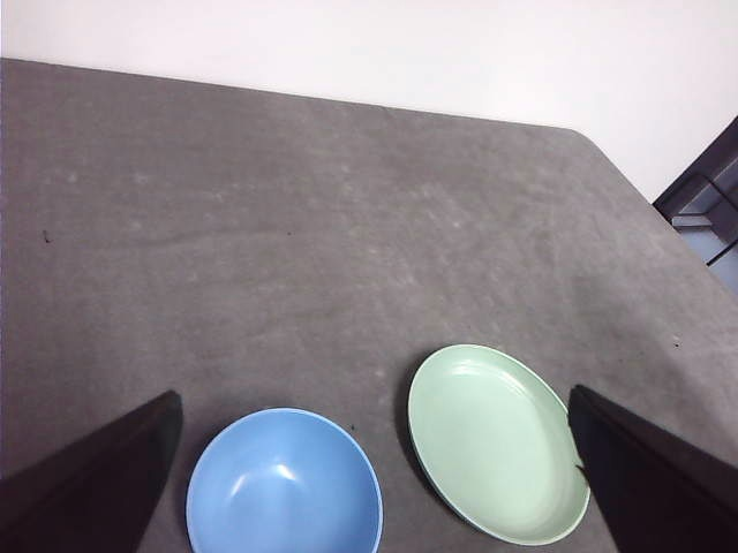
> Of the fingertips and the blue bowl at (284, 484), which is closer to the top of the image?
The fingertips are closer to the top edge than the blue bowl at (284, 484).
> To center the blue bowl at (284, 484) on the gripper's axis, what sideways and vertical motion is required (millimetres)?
The gripper should go 74mm left and 227mm down.
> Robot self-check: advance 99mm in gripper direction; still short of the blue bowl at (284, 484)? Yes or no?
Yes
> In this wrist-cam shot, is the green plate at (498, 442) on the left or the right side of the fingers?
I'd say right.
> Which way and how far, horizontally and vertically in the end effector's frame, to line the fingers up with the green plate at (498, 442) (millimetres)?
Go 119mm right and 266mm down.
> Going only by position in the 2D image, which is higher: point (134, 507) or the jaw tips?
In the 2D image, the jaw tips appear higher than point (134, 507).
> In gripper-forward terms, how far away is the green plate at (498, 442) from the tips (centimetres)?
I'd say 32.6cm.
